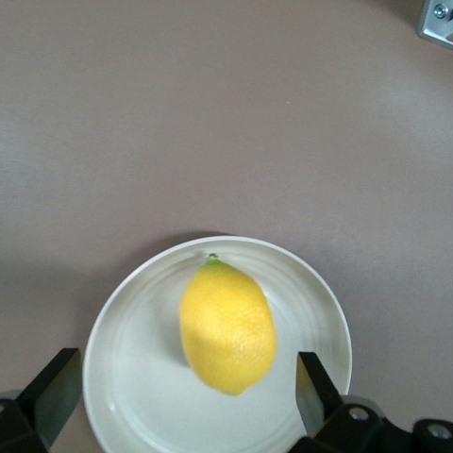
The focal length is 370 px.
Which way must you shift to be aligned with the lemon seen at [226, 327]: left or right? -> Right
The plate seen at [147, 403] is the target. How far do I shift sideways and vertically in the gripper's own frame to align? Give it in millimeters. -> Left 38 millimeters, down 75 millimeters
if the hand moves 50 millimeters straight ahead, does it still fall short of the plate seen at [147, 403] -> Yep
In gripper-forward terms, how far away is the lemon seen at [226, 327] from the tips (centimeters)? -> 6 centimeters
